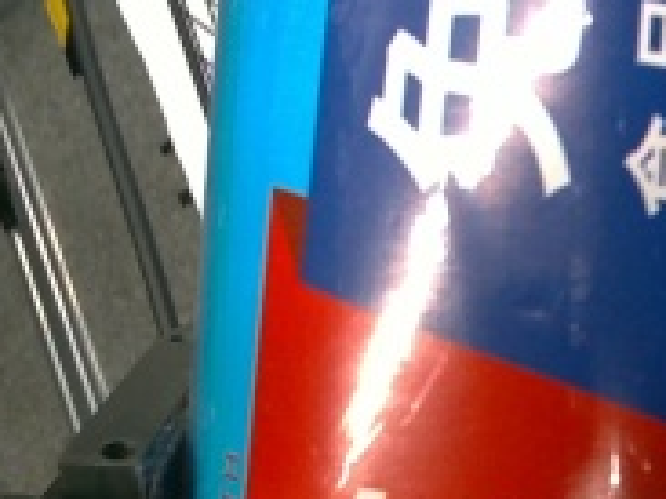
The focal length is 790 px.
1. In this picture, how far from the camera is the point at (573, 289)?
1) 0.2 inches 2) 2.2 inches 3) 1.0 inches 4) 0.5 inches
2)
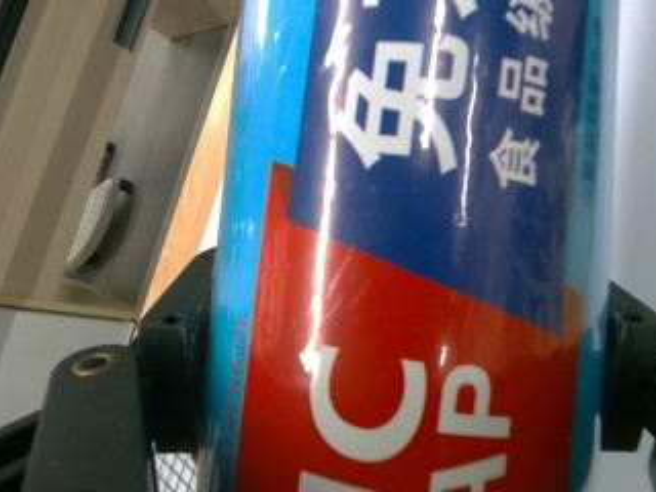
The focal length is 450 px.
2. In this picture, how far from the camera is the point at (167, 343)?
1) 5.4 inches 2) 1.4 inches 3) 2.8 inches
3)
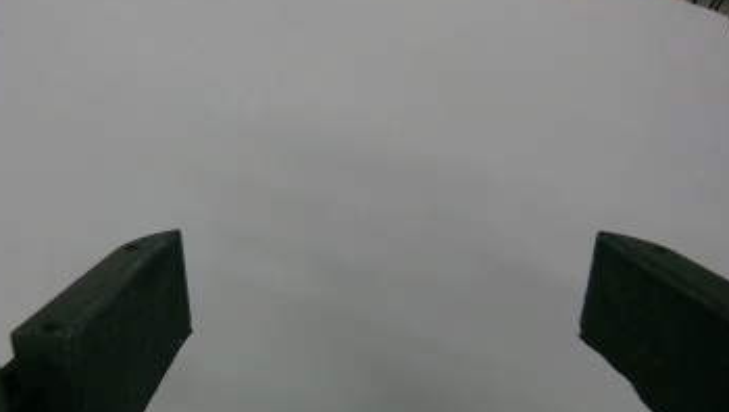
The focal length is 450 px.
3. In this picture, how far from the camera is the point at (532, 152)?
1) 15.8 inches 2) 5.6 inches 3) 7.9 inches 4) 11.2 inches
3)
